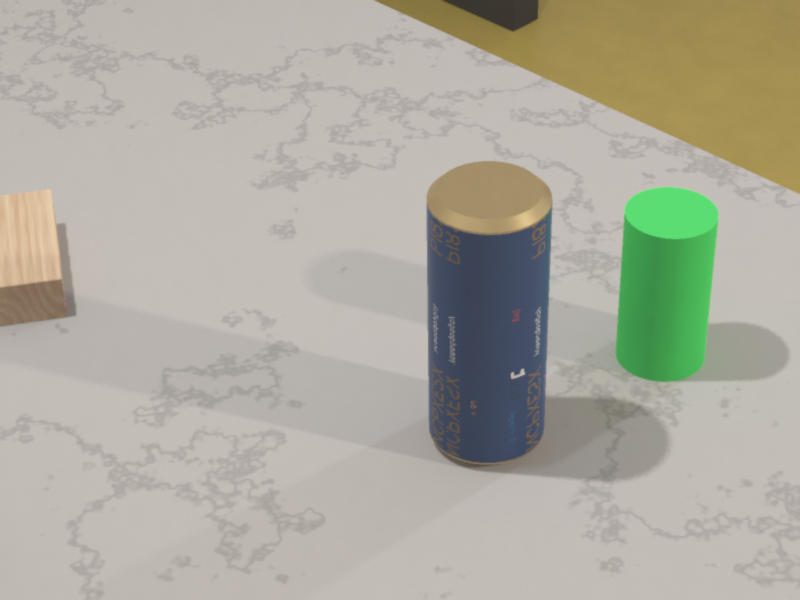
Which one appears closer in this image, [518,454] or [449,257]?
[449,257]

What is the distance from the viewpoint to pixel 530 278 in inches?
30.95

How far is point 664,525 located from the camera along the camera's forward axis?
812 mm

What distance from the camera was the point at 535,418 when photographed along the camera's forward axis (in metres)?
0.838

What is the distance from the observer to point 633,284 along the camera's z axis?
868mm

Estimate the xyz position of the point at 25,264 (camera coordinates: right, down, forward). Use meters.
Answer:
(-0.188, -0.018, 0.938)

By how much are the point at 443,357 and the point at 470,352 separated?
0.053ft

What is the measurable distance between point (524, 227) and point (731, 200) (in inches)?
11.08

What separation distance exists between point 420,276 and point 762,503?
0.755 feet

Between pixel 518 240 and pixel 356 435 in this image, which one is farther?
pixel 356 435

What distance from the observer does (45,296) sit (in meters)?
0.932

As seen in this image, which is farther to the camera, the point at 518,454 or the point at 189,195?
the point at 189,195

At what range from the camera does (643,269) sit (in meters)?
0.859

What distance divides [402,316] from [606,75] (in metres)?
1.862

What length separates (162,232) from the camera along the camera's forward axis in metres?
1.002

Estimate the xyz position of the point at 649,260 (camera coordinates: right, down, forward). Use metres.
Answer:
(0.114, -0.018, 0.854)

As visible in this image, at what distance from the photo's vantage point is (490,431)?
32.60 inches

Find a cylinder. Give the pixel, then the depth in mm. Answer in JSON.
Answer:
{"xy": [665, 283], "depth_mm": 858}
